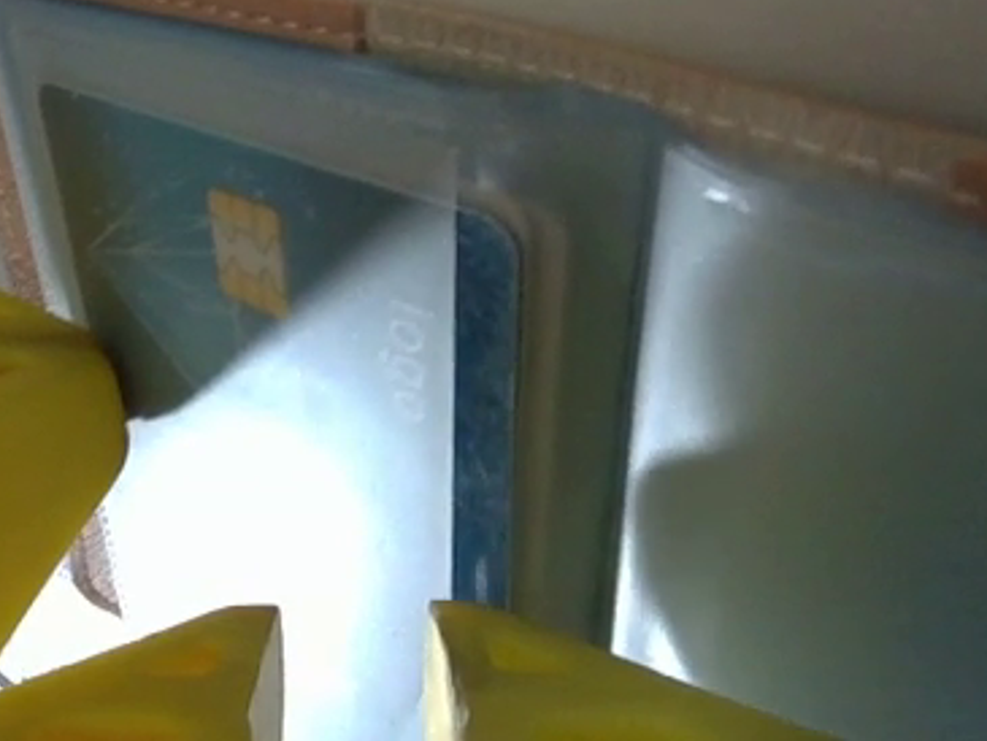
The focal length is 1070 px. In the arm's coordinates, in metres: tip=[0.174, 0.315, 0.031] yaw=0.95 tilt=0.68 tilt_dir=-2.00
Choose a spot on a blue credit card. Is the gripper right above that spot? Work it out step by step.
Blue credit card: at (204, 236)
Where the gripper would land: (432, 575)
Offset right in the image ≈ -0.029 m
Offset up in the image ≈ 0.027 m
Image right, in the arm's axes = (cos(yaw), sin(yaw)) = (cos(0.95), sin(0.95)) = (0.582, 0.813)
Image up, in the arm's axes = (-sin(yaw), cos(yaw)) = (-0.813, 0.582)
Move = offset right · image right + offset up · image up = -0.029 · (0.582, 0.813) + 0.027 · (-0.813, 0.582) = (-0.039, -0.008) m
New position = tip + move = (0.174, 0.315) + (-0.039, -0.008) = (0.135, 0.307) m
Distance to move = √((-0.039)² + (-0.008)²) = 0.040 m
Lined up (within 0.02 m)? 0.040 ≥ 0.02, so no
